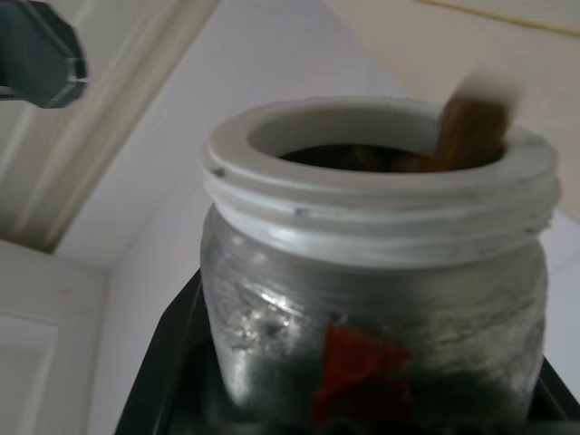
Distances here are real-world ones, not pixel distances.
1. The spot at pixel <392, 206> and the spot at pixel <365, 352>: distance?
1.0 inches.
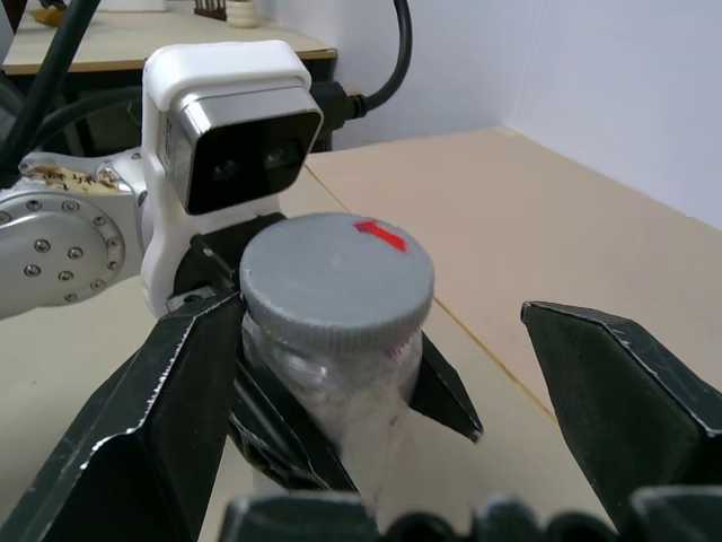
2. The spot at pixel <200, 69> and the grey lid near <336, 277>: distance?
2.6 inches.
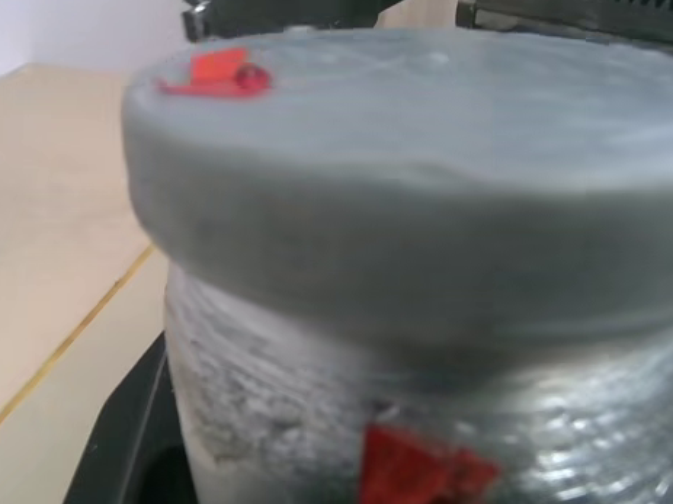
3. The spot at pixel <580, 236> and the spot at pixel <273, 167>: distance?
1.4 inches.
